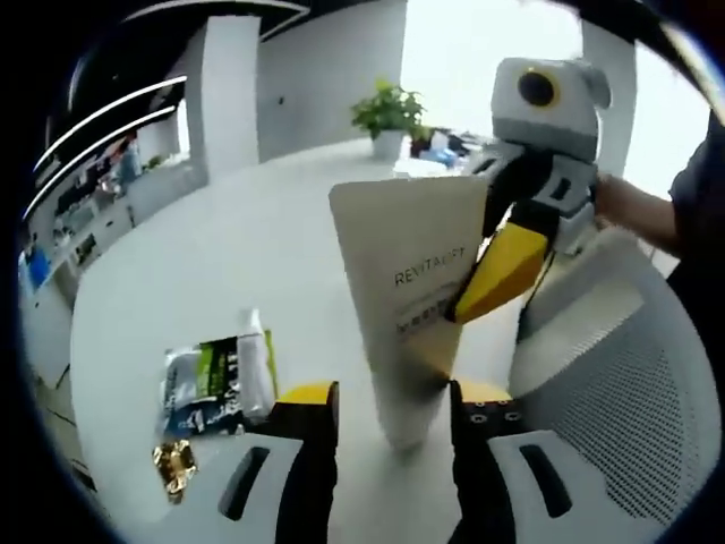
Input: closer one? the surface at [265, 130] / the surface at [442, 360]
Reply in plain English.
Output: Between the surface at [442, 360] and the surface at [265, 130], the nearer to the camera turns out to be the surface at [442, 360].
Input: Are the camera and the surface at [269, 93] separated by more than 350 cm? (yes/no)
Output: No.
Input: What's nearer the camera in this picture, the surface at [572, 188] or the surface at [290, 87]? Reply in plain English.
Output: Of the surface at [572, 188] and the surface at [290, 87], the camera is closer to the surface at [572, 188].
Input: How far off is the surface at [313, 272] from whoever took this picture? (in centimeters) Round it. Reply in plain English.
Output: Along the camera's viewing axis, the surface at [313, 272] is 33 cm out.
Input: From the camera's point of view, is the surface at [252, 220] more than 30 cm away? (yes/no)
Output: Yes.
